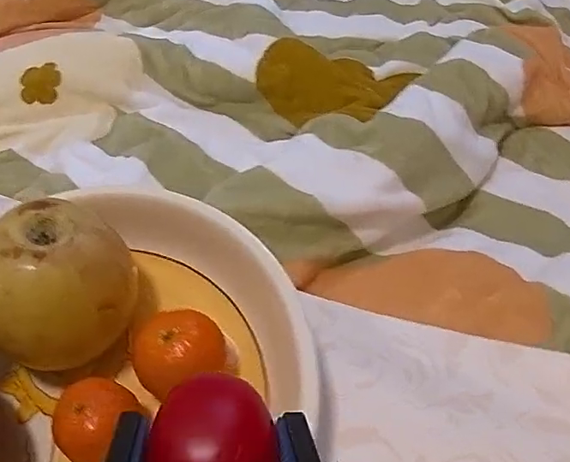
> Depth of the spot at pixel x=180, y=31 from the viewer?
Approximately 70.3 cm.
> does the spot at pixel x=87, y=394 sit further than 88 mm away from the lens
Yes.
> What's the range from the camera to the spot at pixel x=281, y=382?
Approximately 19.4 cm.
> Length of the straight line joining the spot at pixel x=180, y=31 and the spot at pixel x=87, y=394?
Approximately 63.4 cm.
